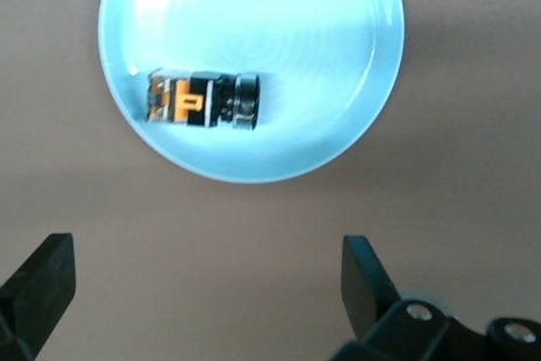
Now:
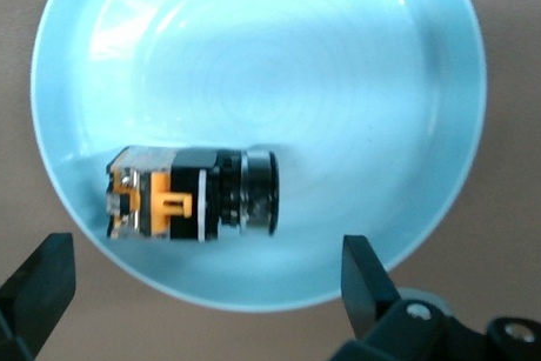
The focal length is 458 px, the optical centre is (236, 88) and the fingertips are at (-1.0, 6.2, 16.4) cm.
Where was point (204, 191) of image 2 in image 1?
[210, 94]
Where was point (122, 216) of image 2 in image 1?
[156, 109]
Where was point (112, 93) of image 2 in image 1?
[151, 31]
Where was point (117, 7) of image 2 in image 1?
out of view
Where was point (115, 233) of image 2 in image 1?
[150, 120]
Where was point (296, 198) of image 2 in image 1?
[274, 110]
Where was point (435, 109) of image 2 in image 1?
[372, 55]
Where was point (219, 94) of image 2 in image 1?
[224, 36]
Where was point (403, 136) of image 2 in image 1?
[350, 72]
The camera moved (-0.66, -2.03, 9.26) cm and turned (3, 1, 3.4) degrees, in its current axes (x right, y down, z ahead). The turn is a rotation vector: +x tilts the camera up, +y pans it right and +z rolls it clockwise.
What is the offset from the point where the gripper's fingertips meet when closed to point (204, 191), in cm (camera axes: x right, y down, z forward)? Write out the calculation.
In image 1: (210, 94)
Lens distortion: small
Without the rotation = (210, 94) rotated by (-3, -1, -3.4) degrees = (203, 120)
Disparity in y = 120 - 191 = -71 px
Pixels from centre = 120 - 88 = 32 px
Depth = (focal length × move down - pixels from centre × move ahead) / disparity = (458 × (-2.03) - 32 × 9.26) / (-71) = (-929.74 - 296.32) / (-71) = -1226.06 / (-71) = 17.3 cm
Right of the camera = (x - centre x) × depth / focal length = (204 - 236) × 17.3 / 458 = -1.2 cm
Down from the camera = (y - centre y) × depth / focal length = (191 - 88) × 17.3 / 458 = 3.9 cm
From the fingertips = (right, down, depth) - fingertips = (-1.2, 3.9, 17.3) - (-1.0, 6.2, 16.4) = (-0.2, -2.3, 0.9) cm
Would closing now pinch that exact spot? no
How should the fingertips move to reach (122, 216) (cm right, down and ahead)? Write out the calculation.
In image 1: (156, 109)
Lens distortion: small
Without the rotation = (156, 109) rotated by (-3, -1, -3.4) degrees = (150, 138)
Disparity in y = 138 - 216 = -78 px
Pixels from centre = 138 - 88 = 50 px
Depth = (focal length × move down - pixels from centre × move ahead) / disparity = (458 × (-2.03) - 50 × 9.26) / (-78) = (-929.74 - 463) / (-78) = -1392.74 / (-78) = 17.9 cm
Right of the camera = (x - centre x) × depth / focal length = (122 - 236) × 17.9 / 458 = -4.5 cm
Down from the camera = (y - centre y) × depth / focal length = (216 - 88) × 17.9 / 458 = 5.0 cm
From the fingertips = (right, down, depth) - fingertips = (-4.5, 5.0, 17.9) - (-1.0, 6.2, 16.4) = (-3.5, -1.2, 1.5) cm
Would closing now pinch that exact spot? maybe
